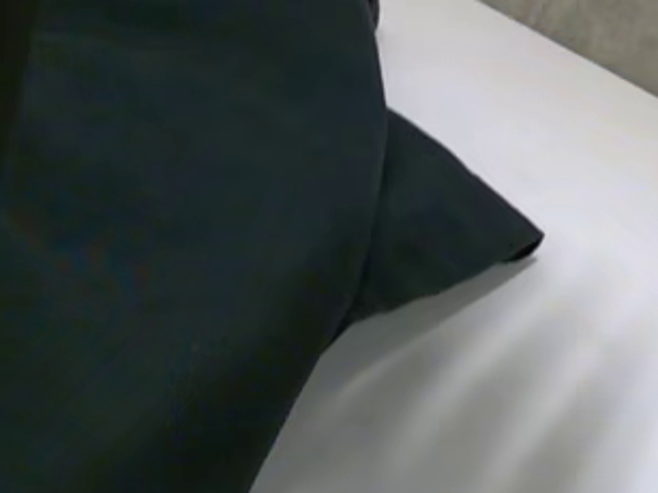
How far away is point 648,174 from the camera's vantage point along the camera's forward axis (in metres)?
0.506

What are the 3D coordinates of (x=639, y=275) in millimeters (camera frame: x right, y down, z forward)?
(165, 16, 437)

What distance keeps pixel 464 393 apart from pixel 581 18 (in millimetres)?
385

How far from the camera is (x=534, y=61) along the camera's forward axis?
0.588 metres

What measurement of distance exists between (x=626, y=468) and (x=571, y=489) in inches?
1.20

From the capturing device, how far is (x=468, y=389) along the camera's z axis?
364 mm

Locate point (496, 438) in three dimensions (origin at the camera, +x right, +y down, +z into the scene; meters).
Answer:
(0.069, 0.078, 0.351)

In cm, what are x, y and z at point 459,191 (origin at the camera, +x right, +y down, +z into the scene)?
(6.3, -2.6, 40.5)

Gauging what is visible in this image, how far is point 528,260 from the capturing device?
0.425 meters

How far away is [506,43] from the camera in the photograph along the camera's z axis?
1.962 feet

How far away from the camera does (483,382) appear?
1.205ft

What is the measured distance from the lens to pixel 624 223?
46.5 cm

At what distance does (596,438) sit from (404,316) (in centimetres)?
9.8

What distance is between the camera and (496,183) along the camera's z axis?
461mm

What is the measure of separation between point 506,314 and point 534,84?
0.222m

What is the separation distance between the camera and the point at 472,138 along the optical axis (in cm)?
48.7
